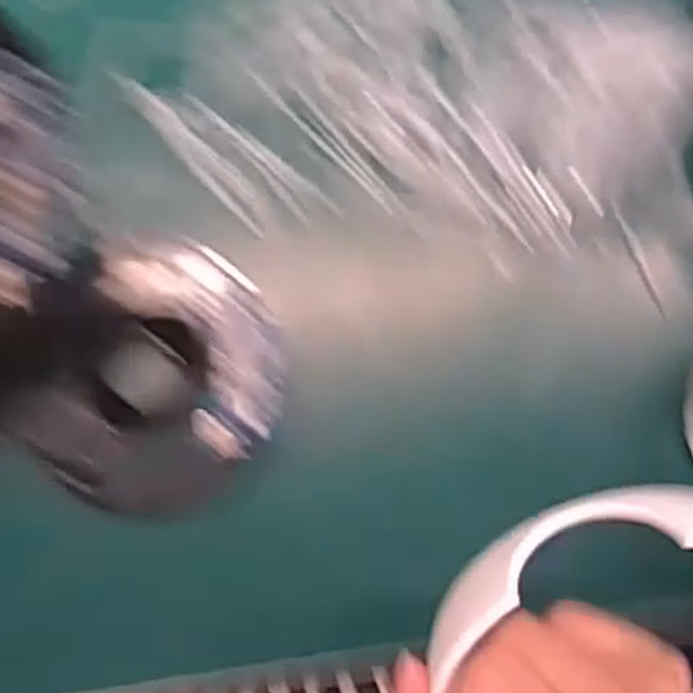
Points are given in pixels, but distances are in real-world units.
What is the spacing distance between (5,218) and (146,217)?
0.131m

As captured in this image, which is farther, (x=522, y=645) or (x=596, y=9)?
(x=596, y=9)

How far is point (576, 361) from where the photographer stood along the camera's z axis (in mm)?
402

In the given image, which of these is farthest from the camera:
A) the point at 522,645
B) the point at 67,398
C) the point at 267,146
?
the point at 267,146

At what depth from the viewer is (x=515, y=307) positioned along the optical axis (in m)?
0.403

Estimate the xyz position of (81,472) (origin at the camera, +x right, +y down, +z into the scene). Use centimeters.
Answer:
(-10.0, 4.7, 36.4)

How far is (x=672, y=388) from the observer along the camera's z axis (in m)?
0.407

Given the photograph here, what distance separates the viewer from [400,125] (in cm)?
41.0

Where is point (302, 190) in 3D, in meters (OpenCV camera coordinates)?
(-0.018, -0.063, 0.404)

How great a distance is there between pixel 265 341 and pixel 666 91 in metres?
0.200

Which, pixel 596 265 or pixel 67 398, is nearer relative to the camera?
pixel 67 398

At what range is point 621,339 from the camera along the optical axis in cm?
40.6

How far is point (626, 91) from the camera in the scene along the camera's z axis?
42.1 centimetres

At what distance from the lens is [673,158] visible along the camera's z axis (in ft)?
1.381

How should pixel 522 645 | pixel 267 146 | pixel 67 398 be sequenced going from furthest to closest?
pixel 267 146
pixel 67 398
pixel 522 645

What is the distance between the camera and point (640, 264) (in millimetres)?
415

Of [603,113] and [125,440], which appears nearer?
[125,440]

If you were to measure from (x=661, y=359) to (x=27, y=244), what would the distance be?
10.23 inches

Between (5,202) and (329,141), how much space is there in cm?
17.4

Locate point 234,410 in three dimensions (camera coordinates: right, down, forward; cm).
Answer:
(-4.2, 2.4, 36.4)

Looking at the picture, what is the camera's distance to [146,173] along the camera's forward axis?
1.290ft

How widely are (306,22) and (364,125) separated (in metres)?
0.048

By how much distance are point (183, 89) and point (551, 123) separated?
152 mm
